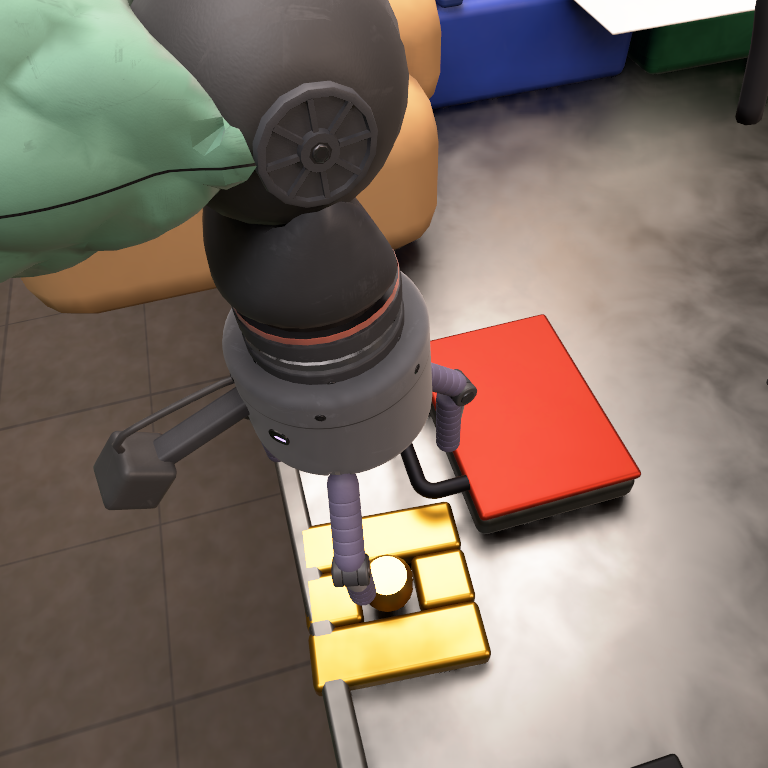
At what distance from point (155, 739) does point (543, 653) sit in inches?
37.34

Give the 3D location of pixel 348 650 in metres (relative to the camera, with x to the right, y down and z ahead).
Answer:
(-0.024, 0.178, 0.449)

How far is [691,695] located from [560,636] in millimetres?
88

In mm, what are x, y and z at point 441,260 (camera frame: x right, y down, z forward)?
(61, -132, 718)

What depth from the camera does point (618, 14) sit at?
2.536 ft

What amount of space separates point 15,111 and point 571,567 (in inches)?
18.14

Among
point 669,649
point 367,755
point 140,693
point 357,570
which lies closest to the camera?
point 357,570

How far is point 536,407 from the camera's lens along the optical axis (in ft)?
1.800

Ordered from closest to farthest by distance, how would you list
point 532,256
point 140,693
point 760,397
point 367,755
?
1. point 367,755
2. point 760,397
3. point 532,256
4. point 140,693

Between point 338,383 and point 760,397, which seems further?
point 760,397

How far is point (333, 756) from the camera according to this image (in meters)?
1.121

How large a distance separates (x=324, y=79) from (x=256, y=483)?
1358 millimetres

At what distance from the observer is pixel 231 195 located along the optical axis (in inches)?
6.85

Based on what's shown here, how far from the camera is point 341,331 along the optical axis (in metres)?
0.233

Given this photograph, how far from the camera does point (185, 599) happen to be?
1301 mm

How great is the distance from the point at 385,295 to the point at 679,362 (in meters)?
0.463

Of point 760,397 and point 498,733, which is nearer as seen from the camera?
point 498,733

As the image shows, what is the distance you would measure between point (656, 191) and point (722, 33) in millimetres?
317

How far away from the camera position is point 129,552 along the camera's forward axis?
1.367 metres

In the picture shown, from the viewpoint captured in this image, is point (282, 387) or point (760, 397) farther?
point (760, 397)

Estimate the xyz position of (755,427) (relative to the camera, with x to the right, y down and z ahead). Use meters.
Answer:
(0.315, 0.037, 0.570)

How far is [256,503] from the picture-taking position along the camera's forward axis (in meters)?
1.427

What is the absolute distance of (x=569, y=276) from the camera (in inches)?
27.36
